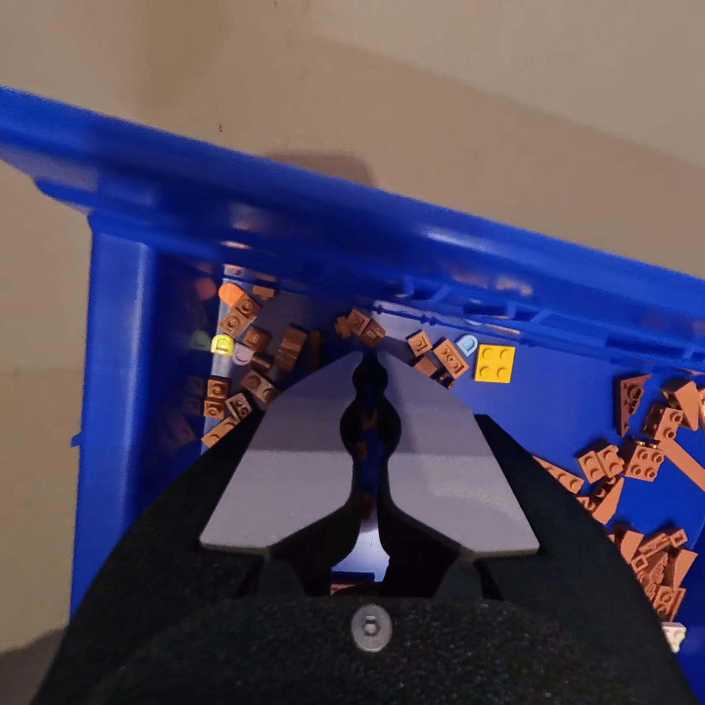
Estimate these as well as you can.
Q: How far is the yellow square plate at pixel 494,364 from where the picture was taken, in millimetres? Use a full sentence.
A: In camera coordinates, the yellow square plate at pixel 494,364 has a depth of 152mm.
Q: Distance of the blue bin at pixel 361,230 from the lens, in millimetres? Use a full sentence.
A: The blue bin at pixel 361,230 lies at roughly 51mm from the camera.
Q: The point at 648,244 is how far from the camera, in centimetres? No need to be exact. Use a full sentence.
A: The point at 648,244 has a depth from the camera of 15cm.
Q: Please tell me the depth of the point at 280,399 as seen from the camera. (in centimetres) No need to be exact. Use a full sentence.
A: The camera sees the point at 280,399 at a depth of 10cm.
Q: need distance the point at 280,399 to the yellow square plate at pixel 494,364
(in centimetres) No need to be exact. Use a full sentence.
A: A straight line from the point at 280,399 to the yellow square plate at pixel 494,364 would be 10cm long.
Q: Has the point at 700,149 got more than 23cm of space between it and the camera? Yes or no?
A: No.
